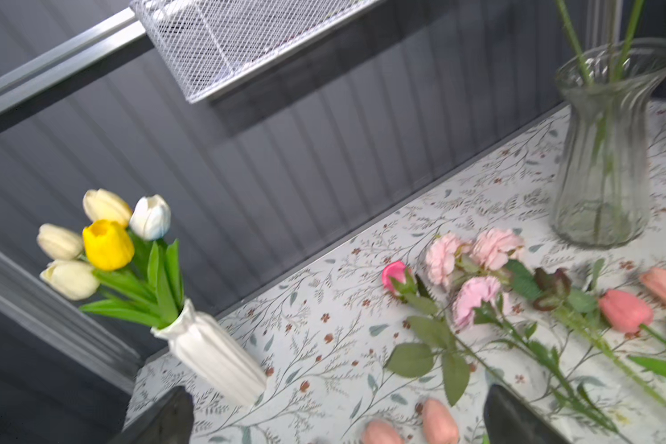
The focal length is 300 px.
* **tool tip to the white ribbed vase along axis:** 21 centimeters
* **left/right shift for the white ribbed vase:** Left 17 centimeters
